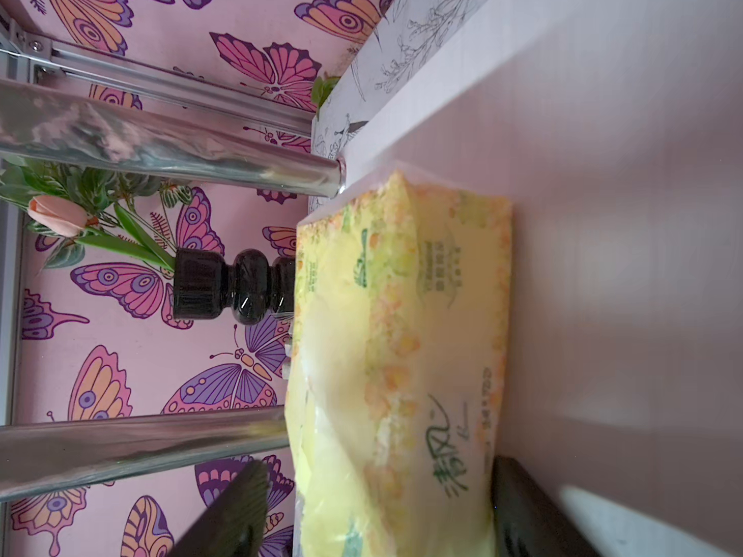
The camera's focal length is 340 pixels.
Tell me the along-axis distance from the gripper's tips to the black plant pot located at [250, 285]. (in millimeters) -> around 361 mm
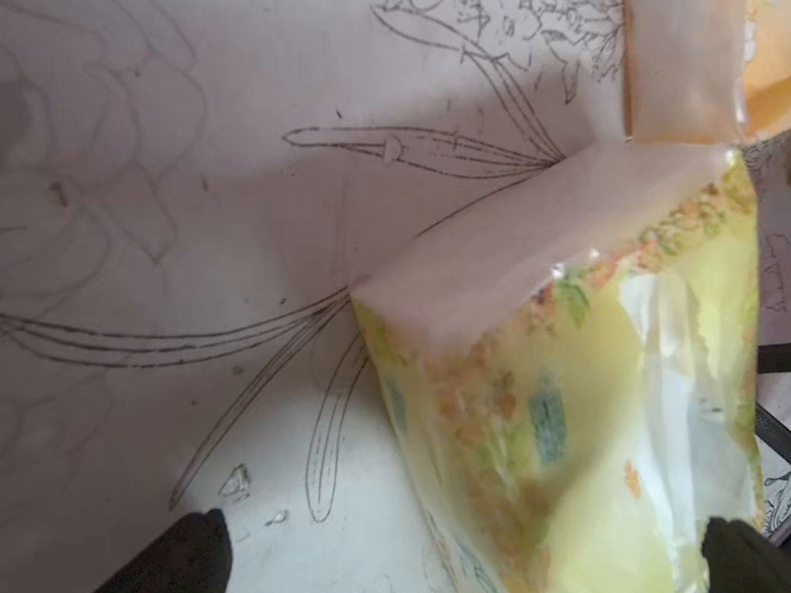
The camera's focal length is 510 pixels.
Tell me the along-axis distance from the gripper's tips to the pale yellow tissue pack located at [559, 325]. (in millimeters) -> around 18 mm
